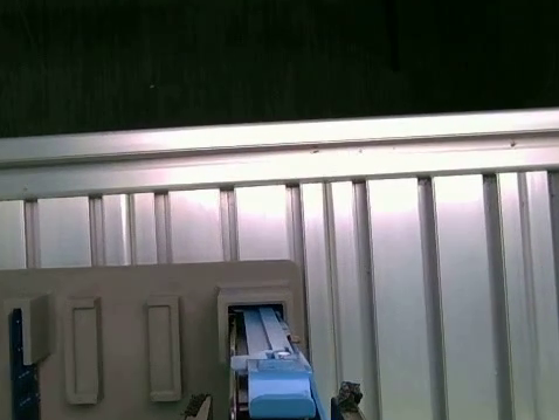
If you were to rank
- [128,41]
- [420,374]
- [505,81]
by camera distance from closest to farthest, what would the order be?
[420,374], [128,41], [505,81]

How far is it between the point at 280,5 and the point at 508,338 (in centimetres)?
100.7

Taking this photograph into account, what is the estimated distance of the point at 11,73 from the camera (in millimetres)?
1055

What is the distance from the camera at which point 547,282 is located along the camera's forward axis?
288 millimetres

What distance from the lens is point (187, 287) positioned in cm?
26.3

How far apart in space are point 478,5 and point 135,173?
114.4cm

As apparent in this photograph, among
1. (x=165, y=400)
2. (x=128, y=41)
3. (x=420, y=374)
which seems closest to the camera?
(x=165, y=400)

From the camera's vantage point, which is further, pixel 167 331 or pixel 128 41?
pixel 128 41

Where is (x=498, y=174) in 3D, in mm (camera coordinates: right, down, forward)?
(132, -21, 289)

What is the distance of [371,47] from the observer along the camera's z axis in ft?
3.673

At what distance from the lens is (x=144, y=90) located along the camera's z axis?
42.30 inches

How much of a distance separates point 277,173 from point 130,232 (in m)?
0.095

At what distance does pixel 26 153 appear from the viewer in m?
0.266

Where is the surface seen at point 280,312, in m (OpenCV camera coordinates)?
(0.000, 0.053, 0.239)

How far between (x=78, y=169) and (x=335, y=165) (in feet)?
0.505

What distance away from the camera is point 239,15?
109.9cm

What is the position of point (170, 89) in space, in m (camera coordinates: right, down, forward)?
(-0.259, -0.284, 1.079)

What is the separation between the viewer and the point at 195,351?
26.0 centimetres

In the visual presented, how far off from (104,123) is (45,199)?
2.843ft

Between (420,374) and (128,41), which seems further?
(128,41)

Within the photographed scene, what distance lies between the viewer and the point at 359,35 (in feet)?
3.670

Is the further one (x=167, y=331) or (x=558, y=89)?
(x=558, y=89)

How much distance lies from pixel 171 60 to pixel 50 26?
30.2cm
